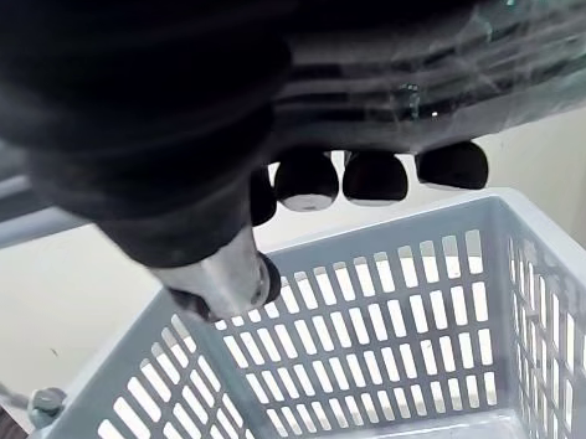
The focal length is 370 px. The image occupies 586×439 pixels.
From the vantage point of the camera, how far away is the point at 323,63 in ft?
0.252

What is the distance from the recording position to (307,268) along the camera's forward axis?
0.272 metres

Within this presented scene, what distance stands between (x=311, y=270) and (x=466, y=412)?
177mm

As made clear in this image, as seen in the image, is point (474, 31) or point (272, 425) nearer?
point (474, 31)

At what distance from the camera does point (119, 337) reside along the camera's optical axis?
22.8 cm

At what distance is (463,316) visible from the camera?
0.284 metres

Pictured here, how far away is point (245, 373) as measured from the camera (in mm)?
319

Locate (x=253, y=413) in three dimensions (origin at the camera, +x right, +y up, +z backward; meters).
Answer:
(-0.034, -0.168, -0.332)

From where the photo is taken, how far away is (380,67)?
0.077 meters

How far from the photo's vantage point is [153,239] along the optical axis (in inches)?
2.67

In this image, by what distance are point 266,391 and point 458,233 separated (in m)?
0.204

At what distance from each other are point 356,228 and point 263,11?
217mm

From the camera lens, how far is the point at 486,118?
0.279ft

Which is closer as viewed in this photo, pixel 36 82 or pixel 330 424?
pixel 36 82

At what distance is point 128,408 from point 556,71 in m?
0.243

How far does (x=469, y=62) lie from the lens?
0.243 ft

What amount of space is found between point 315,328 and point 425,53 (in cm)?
25.0

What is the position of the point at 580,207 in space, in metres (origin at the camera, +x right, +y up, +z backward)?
(0.489, 0.020, -0.628)

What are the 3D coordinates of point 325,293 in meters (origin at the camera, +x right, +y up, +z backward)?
(0.024, -0.054, -0.279)

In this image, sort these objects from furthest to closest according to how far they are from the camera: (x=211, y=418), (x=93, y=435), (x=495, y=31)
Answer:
(x=211, y=418) → (x=93, y=435) → (x=495, y=31)

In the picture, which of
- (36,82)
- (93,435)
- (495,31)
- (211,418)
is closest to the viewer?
(36,82)

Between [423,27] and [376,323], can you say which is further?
[376,323]

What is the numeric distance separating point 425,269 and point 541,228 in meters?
0.089
